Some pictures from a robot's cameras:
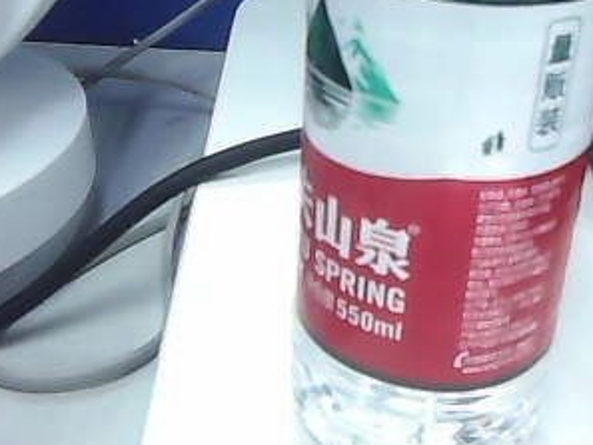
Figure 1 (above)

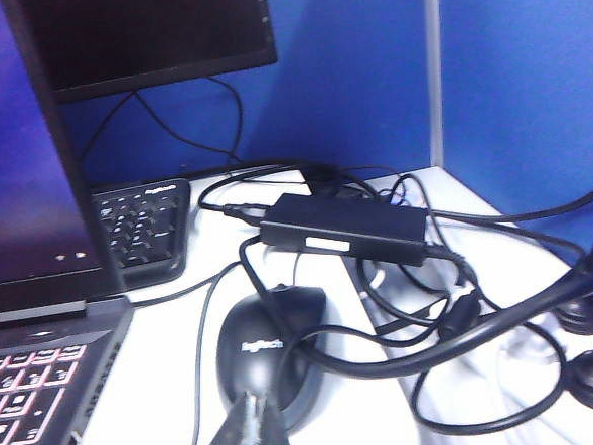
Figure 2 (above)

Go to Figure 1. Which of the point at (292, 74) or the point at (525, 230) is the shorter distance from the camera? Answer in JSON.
{"result": "point at (525, 230)"}

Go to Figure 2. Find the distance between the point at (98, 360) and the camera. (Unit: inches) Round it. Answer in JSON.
{"result_in": 10}

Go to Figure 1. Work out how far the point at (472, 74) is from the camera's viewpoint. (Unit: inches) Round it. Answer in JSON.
{"result_in": 6}

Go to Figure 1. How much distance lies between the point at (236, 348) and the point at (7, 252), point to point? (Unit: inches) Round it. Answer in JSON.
{"result_in": 5}

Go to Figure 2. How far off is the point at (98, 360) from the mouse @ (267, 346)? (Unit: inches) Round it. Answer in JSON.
{"result_in": 4}

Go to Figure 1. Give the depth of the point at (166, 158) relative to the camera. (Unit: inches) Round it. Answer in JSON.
{"result_in": 17}

